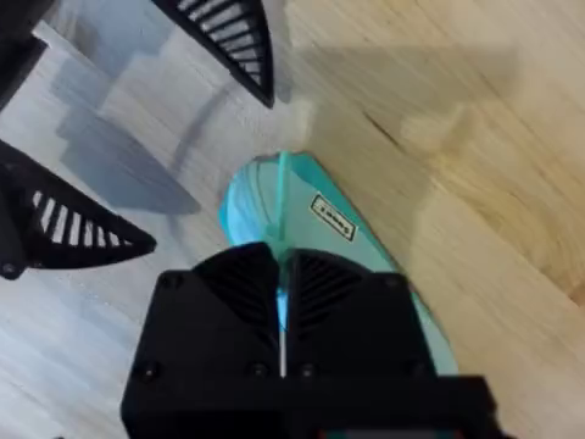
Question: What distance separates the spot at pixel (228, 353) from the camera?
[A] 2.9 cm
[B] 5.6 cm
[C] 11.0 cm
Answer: C

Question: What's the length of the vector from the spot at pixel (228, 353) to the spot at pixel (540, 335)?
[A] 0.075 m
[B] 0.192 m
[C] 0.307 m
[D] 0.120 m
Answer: C

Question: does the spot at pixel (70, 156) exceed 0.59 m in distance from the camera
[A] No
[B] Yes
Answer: A

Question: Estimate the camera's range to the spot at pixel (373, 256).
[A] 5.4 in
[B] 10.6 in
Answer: B

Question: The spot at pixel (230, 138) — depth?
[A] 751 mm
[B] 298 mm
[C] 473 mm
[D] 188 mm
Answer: B

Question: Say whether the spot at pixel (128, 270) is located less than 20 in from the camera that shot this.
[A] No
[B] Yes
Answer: B

